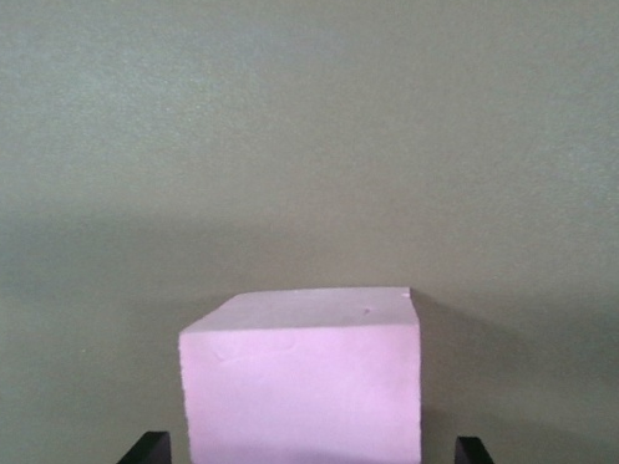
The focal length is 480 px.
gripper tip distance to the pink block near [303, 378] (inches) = 2.2
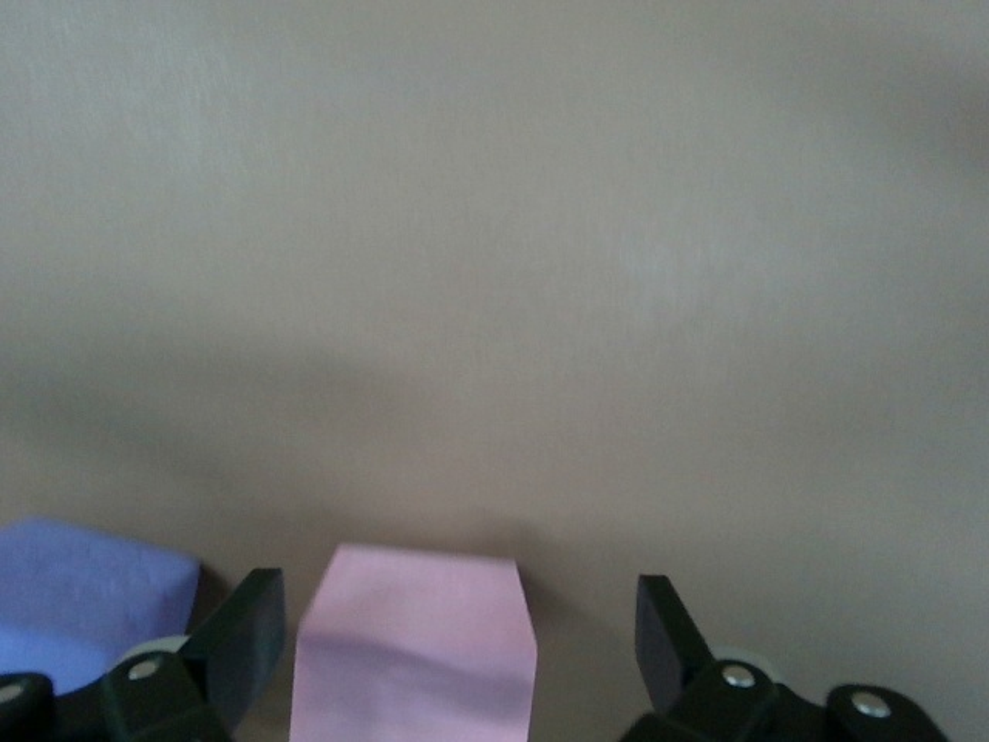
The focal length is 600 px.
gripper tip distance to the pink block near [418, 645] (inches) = 0.7
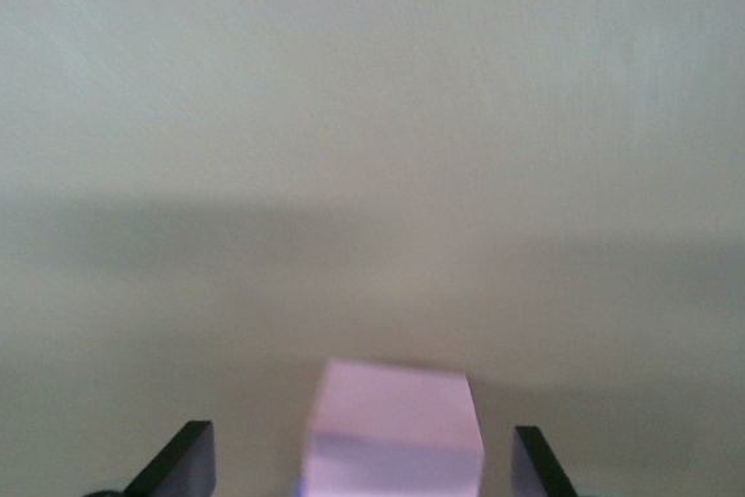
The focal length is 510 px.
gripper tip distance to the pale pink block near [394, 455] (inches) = 0.5
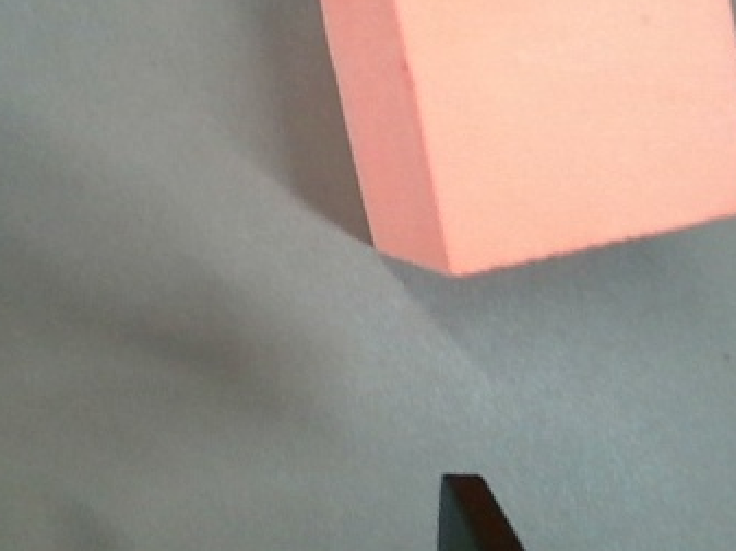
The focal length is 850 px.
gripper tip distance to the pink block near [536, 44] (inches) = 4.3
